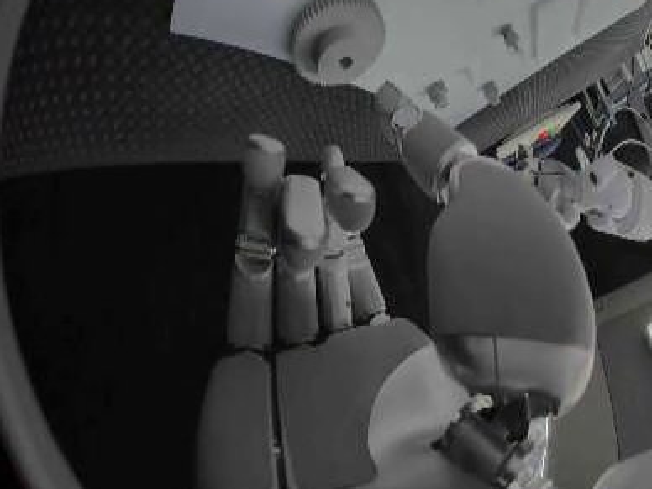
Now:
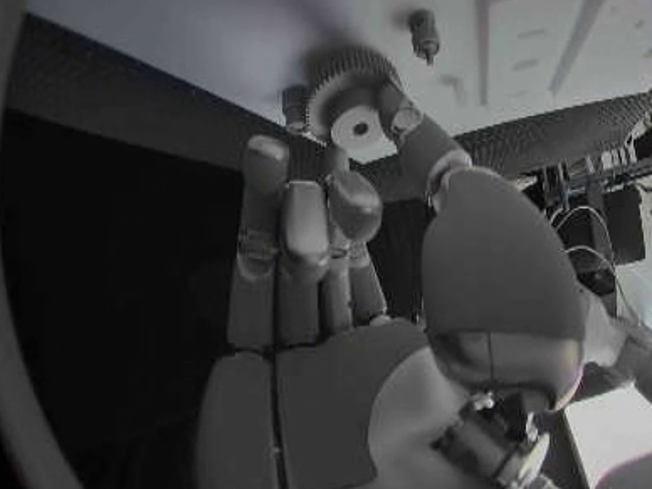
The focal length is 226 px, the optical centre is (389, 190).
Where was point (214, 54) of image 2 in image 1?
[399, 74]
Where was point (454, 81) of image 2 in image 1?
[517, 52]
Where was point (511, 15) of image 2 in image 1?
[546, 14]
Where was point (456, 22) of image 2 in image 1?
[519, 25]
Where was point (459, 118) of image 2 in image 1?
[519, 73]
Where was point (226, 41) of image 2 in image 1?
[410, 65]
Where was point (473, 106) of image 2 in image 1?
[526, 63]
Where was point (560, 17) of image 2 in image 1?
[569, 3]
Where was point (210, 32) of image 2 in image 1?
[404, 61]
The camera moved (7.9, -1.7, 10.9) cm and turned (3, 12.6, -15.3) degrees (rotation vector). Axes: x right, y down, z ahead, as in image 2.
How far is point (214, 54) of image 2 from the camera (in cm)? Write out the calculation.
Same point in image 1: (399, 74)
Lens distortion: too large to triangulate
Depth ≈ 8.9 cm
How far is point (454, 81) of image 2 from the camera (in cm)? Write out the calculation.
Same point in image 1: (517, 52)
Lens distortion: too large to triangulate
Depth ≈ 15.4 cm
